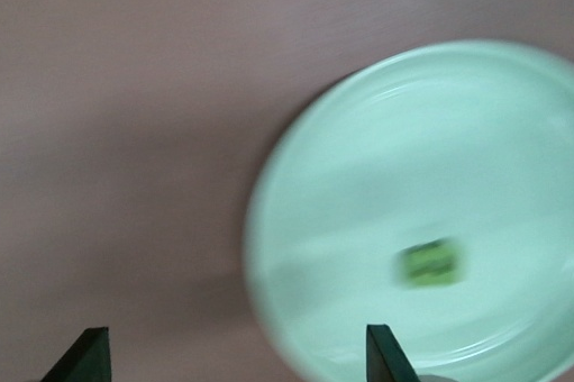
How long is the small green letter at (431,260) in actual size? Answer: That's around 34 millimeters.
Camera-to-small green letter at (431,260) range? Answer: Roughly 239 millimeters from the viewpoint.
